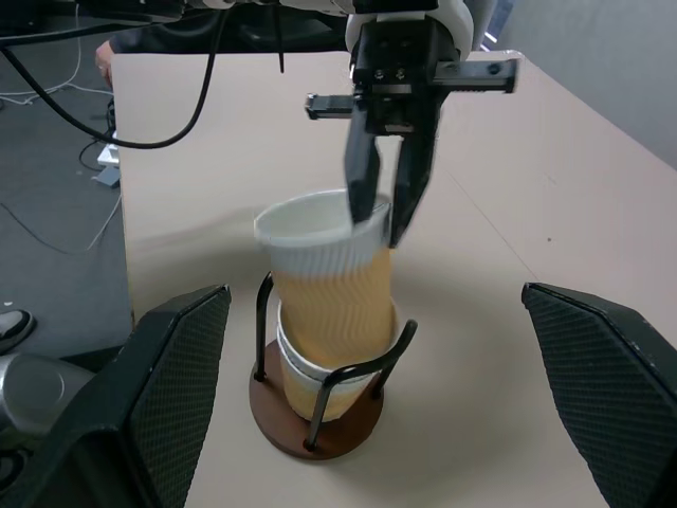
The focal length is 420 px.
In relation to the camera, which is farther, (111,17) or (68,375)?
(68,375)

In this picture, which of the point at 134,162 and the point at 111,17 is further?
the point at 134,162

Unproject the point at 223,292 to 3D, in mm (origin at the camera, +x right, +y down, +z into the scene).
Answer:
(-26, 9, 99)

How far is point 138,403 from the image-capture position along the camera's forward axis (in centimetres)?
5.9

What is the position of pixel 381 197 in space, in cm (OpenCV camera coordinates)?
(2.5, -3.0, 21.6)

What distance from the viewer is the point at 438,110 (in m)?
0.207

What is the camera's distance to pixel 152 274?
0.380 m

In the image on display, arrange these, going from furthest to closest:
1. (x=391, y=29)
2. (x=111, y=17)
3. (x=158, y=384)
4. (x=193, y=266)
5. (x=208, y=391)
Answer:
(x=193, y=266) > (x=111, y=17) > (x=391, y=29) > (x=208, y=391) > (x=158, y=384)

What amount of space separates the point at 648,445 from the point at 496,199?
0.500 meters

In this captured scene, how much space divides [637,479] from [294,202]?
0.194 m

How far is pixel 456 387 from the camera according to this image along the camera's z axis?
1.116ft

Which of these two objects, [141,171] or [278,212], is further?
[141,171]

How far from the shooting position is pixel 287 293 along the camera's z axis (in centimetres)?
22.0

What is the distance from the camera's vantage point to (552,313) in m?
0.091

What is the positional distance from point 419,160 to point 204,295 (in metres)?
0.145

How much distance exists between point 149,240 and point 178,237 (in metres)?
0.027

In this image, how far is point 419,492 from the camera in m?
0.288

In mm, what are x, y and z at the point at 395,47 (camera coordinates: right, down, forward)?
(29, -97, 193)

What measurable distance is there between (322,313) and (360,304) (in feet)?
0.067

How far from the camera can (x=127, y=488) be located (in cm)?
6.0

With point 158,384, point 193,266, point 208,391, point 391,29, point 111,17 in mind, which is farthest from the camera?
point 193,266

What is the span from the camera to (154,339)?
2.77 inches

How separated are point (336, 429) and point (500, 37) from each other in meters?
1.040
